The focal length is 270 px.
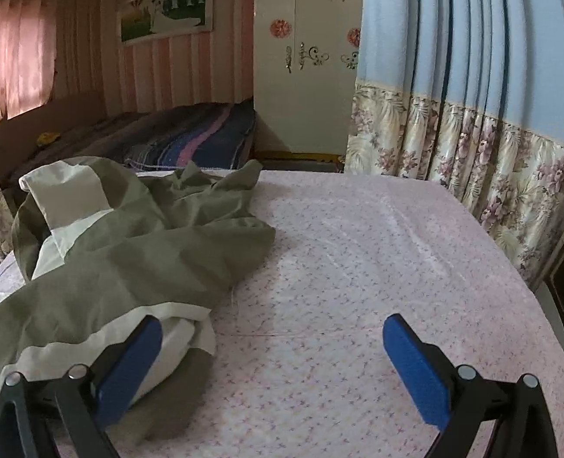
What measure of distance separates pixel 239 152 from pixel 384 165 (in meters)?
1.034

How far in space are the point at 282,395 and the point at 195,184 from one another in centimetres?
42.8

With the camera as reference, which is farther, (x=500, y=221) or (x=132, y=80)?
(x=132, y=80)

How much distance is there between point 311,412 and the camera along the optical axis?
199 mm

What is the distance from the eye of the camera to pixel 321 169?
2.548 m

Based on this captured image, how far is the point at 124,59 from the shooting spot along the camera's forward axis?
252.2cm

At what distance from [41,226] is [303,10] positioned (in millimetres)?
2722

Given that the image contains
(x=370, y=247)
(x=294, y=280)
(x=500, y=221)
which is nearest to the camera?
(x=294, y=280)

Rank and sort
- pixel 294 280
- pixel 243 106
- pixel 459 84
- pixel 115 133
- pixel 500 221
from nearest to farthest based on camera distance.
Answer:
pixel 294 280
pixel 459 84
pixel 500 221
pixel 115 133
pixel 243 106

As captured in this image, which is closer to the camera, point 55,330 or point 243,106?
point 55,330

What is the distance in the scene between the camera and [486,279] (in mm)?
336

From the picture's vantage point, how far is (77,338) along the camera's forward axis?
179 mm

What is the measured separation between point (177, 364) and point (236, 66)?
3.293 m

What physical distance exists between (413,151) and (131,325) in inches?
27.34

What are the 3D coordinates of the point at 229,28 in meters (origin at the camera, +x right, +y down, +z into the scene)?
(-0.578, -2.352, 2.452)

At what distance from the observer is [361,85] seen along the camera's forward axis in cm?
60.5

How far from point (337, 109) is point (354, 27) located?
92.4cm

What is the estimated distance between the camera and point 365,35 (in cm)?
52.8

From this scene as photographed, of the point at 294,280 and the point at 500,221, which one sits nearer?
the point at 294,280

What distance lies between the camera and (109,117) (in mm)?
2781

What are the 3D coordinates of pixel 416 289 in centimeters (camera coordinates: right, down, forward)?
(18.4, 8.0, 32.8)

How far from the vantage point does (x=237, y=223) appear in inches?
14.15

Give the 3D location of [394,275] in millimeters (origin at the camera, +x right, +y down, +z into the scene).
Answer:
(160, 64, 351)
